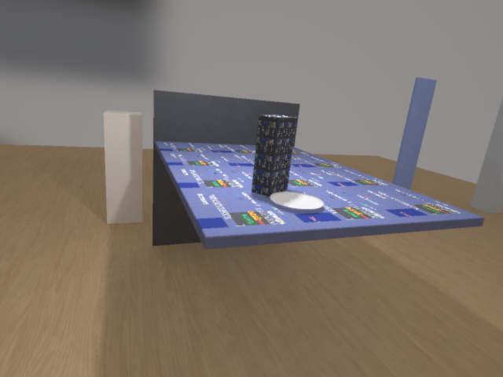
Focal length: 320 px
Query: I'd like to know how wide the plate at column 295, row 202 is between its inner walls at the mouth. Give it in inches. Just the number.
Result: 6.0
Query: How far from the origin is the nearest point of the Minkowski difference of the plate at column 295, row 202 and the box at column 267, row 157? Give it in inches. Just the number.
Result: 0.5
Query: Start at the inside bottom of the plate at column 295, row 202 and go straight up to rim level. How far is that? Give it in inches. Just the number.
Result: 0.4
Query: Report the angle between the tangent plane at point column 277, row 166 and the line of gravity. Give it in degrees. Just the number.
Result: 1
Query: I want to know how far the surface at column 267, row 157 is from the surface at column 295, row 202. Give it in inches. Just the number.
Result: 6.2
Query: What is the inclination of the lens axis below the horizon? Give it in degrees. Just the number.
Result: 16
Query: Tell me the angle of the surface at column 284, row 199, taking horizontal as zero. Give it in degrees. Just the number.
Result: 2
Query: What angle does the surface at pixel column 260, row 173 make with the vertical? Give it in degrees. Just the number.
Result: 0
